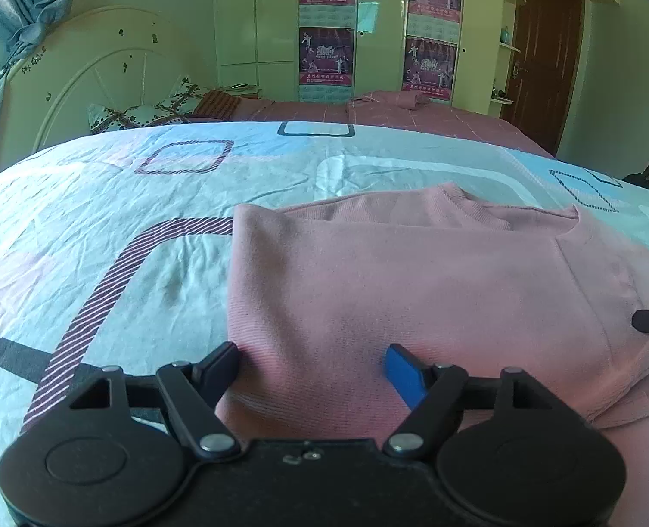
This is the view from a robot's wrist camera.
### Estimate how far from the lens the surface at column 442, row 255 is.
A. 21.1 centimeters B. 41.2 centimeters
A

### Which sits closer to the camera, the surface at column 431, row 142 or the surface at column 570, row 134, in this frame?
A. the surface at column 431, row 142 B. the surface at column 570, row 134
A

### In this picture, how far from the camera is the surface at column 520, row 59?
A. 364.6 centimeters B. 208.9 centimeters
B

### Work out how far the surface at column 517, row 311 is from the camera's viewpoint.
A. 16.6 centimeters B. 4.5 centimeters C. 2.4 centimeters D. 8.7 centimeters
A

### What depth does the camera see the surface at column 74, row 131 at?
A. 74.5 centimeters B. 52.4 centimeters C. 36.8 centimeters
A

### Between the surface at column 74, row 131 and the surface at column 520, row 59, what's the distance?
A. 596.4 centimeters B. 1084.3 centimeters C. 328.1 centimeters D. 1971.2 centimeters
C

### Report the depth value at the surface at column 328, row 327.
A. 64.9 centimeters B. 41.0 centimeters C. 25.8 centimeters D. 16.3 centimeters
D

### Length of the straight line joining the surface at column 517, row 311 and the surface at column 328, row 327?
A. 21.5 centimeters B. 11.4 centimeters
B

